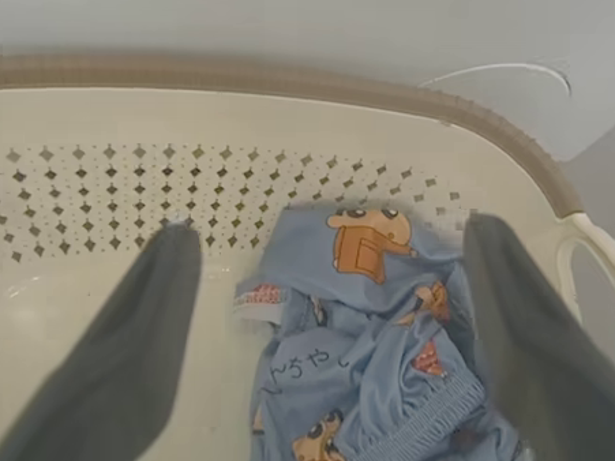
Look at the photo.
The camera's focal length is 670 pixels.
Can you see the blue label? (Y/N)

N.

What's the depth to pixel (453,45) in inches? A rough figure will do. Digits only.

11

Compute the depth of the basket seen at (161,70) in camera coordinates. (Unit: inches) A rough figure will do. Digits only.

10

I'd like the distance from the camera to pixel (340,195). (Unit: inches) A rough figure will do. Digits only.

13

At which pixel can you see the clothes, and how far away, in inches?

(379,405), 11 inches

